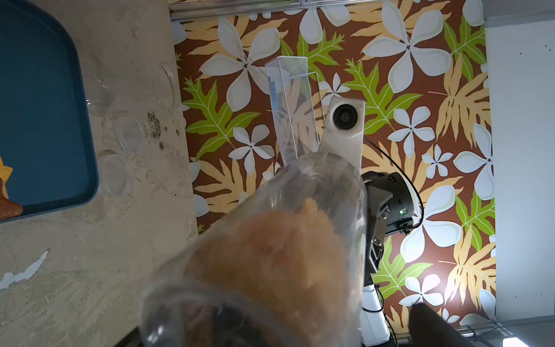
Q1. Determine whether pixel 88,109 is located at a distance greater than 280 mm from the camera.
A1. Yes.

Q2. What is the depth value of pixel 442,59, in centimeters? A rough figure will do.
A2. About 71 cm.

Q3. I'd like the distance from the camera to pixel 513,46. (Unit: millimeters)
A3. About 703 mm.

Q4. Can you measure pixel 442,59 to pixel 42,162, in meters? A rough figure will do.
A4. About 0.94 m.

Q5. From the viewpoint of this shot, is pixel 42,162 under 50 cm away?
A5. Yes.

